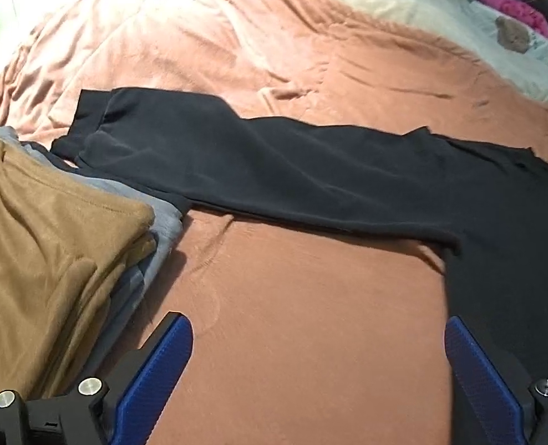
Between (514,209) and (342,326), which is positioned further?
(514,209)

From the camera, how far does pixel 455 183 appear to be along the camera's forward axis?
1.222 ft

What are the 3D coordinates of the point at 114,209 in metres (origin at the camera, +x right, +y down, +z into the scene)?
(-0.104, -0.008, 0.204)

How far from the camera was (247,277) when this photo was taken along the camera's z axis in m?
0.253

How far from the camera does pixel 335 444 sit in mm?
173

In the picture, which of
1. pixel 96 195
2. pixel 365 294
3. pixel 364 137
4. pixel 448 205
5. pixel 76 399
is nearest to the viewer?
pixel 76 399

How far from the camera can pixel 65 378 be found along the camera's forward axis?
0.138m

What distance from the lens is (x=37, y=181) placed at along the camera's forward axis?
0.210m

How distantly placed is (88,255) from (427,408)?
238mm

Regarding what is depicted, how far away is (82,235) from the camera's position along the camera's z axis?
0.182 meters

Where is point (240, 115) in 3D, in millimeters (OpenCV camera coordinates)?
(-44, -136, 418)

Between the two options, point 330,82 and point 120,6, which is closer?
point 120,6

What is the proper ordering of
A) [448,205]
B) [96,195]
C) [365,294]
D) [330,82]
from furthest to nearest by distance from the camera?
1. [330,82]
2. [448,205]
3. [365,294]
4. [96,195]

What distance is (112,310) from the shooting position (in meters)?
0.181

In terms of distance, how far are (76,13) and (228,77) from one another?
0.270 m

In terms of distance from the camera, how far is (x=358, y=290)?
258 millimetres

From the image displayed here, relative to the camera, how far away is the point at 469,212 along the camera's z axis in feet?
1.094

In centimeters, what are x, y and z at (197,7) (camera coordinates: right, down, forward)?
(-14.5, -37.5, 50.0)

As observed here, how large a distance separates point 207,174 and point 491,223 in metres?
0.314

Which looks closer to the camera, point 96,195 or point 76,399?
point 76,399

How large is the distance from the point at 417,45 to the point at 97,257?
31.54 inches

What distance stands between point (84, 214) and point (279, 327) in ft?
0.499
